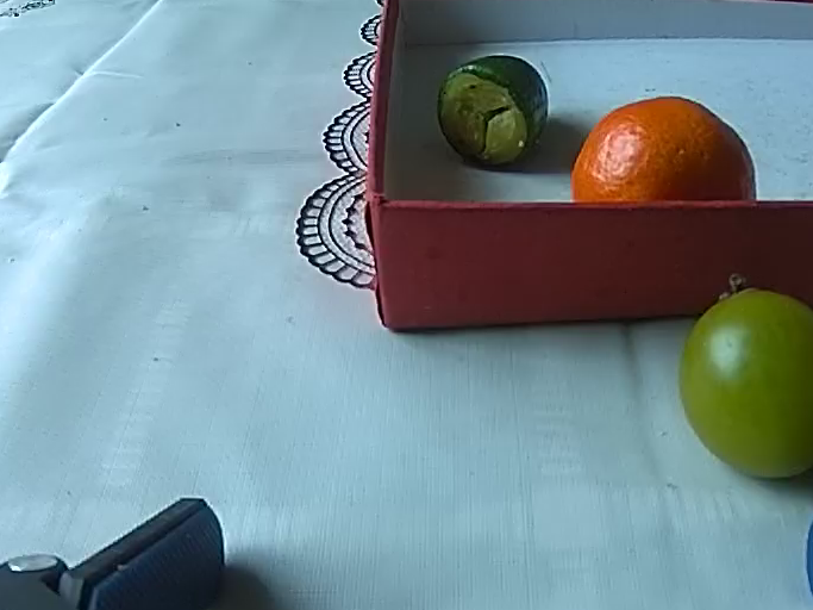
Planning a pinch grasp: is the green round fruit near [492, 103] narrower than the 20 mm finger gap?
Answer:
No
Which sits closer to the camera, the cream embroidered cloth or the green tomato near [763, 372], in this frame?
Answer:
The green tomato
Tell me the distance between the camera and the green round fruit near [492, 103].
Answer:
Approximately 255 mm
